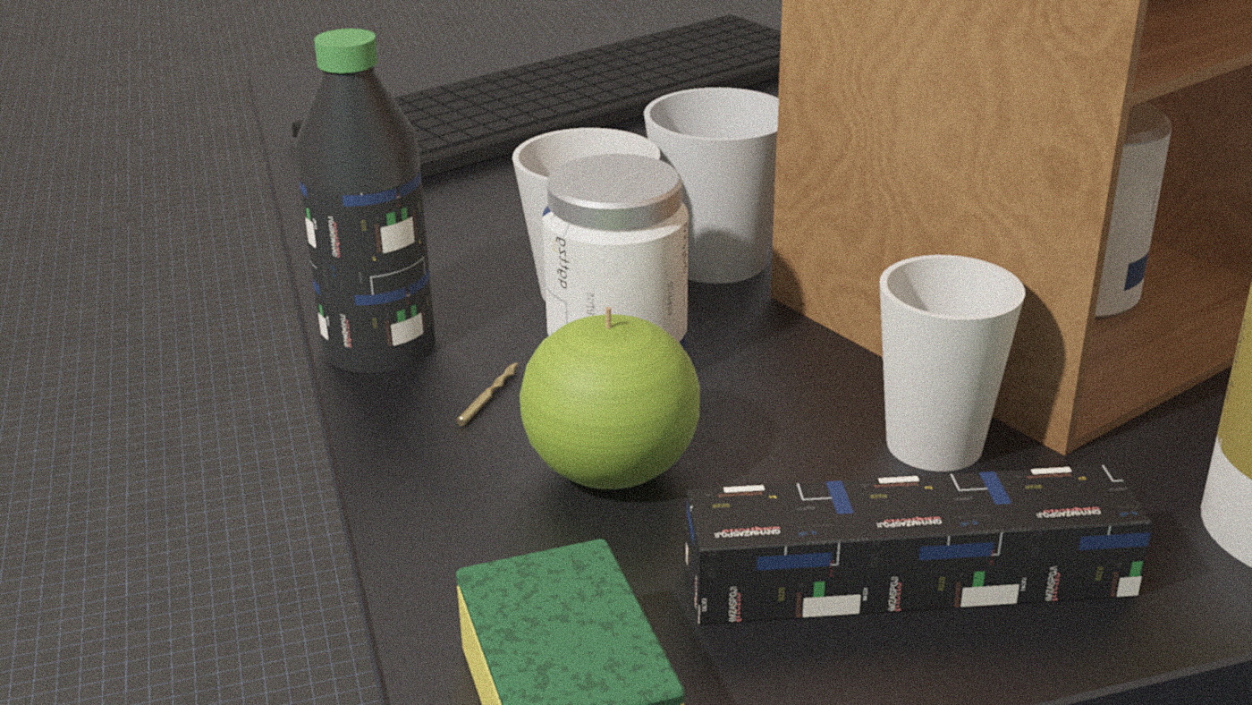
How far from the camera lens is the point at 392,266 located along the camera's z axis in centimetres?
74.9

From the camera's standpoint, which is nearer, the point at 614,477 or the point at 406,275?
the point at 614,477

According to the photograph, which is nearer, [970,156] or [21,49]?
[970,156]

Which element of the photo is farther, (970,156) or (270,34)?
(270,34)

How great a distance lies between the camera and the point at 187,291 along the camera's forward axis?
240.2 cm

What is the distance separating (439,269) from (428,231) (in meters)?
0.058

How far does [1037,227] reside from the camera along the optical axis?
667 mm

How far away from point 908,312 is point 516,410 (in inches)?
8.33

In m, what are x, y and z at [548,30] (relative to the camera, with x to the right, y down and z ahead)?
(-0.196, -0.814, 3.640)

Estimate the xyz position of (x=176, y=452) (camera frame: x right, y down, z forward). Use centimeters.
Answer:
(-61.8, 13.7, 197.8)

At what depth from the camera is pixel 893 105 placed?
2.353 feet

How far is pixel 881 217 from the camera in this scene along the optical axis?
750mm

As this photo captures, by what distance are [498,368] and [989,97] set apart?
29.1 cm

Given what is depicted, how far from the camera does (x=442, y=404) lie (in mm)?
746

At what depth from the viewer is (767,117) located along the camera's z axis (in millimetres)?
868

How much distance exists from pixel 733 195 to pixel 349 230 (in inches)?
8.85

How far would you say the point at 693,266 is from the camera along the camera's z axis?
85.9cm
